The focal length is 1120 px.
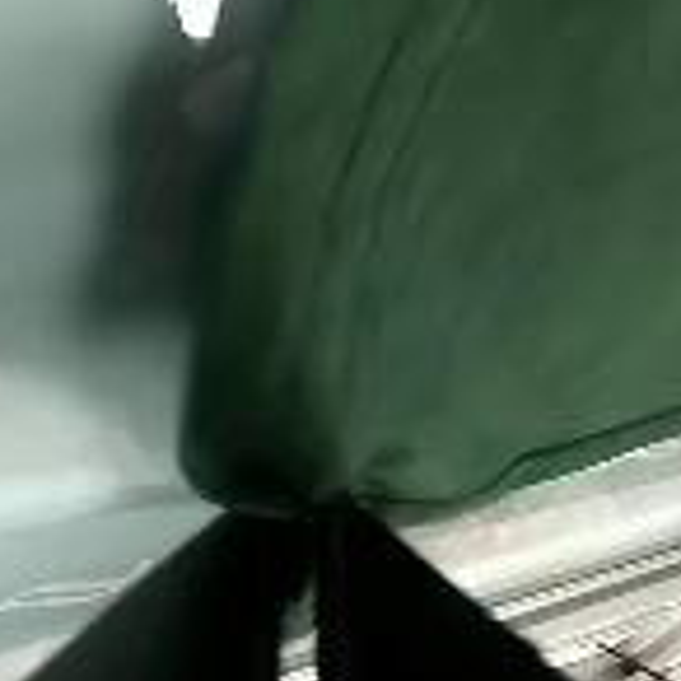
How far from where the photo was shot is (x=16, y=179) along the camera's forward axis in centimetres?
10.4

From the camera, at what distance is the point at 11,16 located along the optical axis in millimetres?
91

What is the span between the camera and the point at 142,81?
0.102 m

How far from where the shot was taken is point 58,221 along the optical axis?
0.111 meters

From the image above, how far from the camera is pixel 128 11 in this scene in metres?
0.096

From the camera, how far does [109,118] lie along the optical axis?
0.340ft

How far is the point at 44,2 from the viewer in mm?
91

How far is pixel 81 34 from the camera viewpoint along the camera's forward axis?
0.095 metres

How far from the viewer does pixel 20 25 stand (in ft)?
0.302
